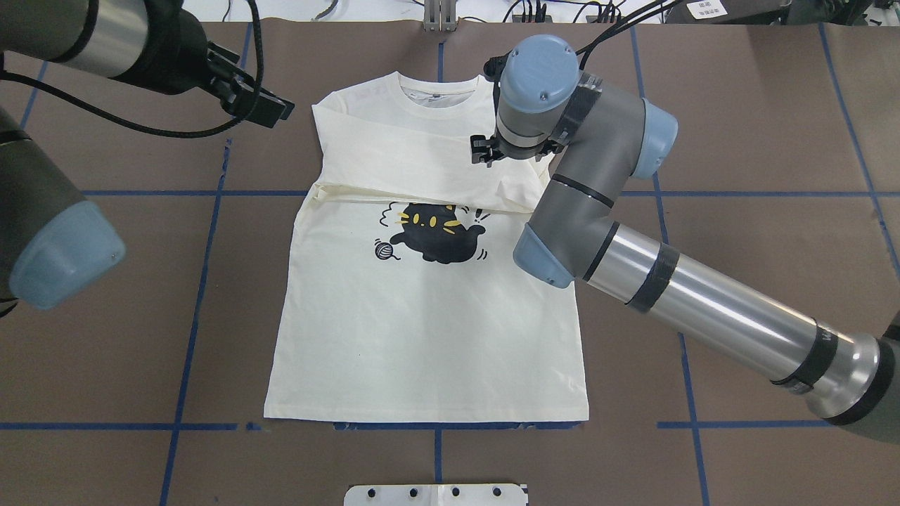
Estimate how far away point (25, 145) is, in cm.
34.2
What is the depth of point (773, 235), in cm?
87.5
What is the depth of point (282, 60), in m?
0.996
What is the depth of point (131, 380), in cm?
77.3
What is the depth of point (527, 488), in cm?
72.4
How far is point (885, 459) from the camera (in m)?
0.748
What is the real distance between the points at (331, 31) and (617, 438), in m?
0.946
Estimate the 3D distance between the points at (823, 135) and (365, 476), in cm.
104.0
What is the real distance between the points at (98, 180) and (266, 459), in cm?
59.7
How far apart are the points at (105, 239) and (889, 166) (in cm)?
123.4
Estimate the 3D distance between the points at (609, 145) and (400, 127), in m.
0.520
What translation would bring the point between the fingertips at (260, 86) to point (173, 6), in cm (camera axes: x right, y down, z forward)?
0.3, -0.1, -17.5
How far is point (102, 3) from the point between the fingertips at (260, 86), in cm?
21.2
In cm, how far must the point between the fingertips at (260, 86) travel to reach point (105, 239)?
25.6
